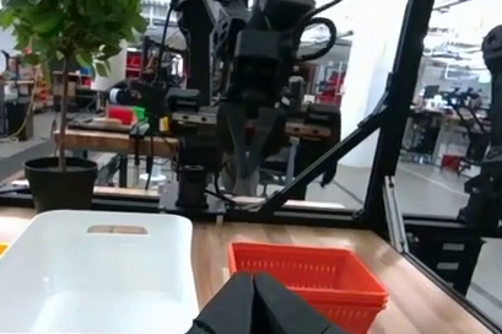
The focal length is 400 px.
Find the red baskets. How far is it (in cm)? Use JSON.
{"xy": [308, 275], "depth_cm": 49.2}
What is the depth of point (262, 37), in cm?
39.9
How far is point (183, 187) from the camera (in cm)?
75.2
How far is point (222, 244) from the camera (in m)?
0.653
